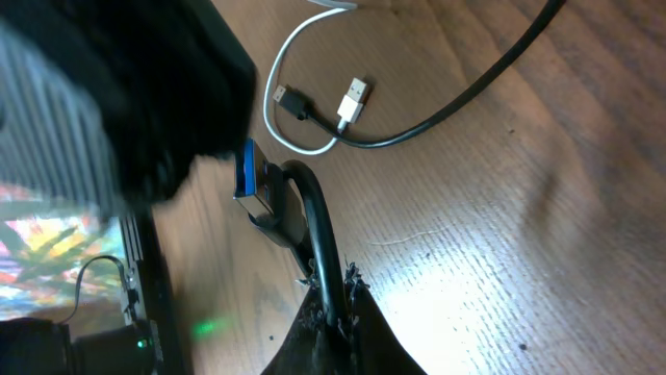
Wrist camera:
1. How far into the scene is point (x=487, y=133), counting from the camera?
16.0 centimetres
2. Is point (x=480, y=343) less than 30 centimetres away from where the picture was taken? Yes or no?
Yes
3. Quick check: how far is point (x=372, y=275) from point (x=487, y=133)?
10.1 centimetres
